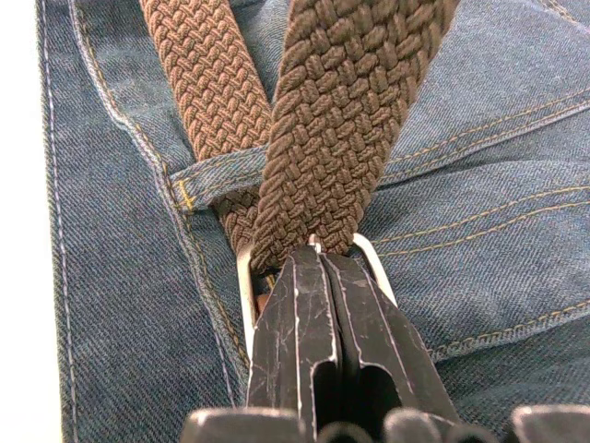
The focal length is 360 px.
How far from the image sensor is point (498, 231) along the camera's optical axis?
115 millimetres

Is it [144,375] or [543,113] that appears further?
[543,113]

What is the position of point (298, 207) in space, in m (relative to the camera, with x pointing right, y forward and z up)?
(0.001, 0.088, 0.004)

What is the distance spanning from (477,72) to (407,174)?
0.07 m

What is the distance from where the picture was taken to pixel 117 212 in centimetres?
11.0

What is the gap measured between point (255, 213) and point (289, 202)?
0.070ft

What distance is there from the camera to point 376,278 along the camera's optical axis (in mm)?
93

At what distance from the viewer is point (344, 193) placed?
0.09 metres

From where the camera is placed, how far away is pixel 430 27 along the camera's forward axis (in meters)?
0.07

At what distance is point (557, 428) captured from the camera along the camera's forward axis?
43 mm

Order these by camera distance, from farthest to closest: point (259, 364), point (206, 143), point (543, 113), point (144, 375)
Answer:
point (543, 113) → point (206, 143) → point (144, 375) → point (259, 364)

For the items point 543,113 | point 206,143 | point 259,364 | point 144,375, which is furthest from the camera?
point 543,113

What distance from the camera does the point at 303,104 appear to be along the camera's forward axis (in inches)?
2.87

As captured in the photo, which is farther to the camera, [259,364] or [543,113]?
[543,113]

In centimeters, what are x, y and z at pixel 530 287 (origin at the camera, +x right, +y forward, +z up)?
(6.7, 10.4, -1.8)

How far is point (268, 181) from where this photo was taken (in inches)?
3.33

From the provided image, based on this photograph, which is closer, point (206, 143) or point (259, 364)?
point (259, 364)

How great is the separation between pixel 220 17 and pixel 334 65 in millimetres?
72

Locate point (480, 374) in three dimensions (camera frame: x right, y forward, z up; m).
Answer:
(0.048, 0.093, -0.039)

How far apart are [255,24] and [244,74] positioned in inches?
1.62

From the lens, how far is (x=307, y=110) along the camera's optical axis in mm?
73

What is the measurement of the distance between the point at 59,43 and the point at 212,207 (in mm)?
88

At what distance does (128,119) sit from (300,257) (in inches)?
3.13
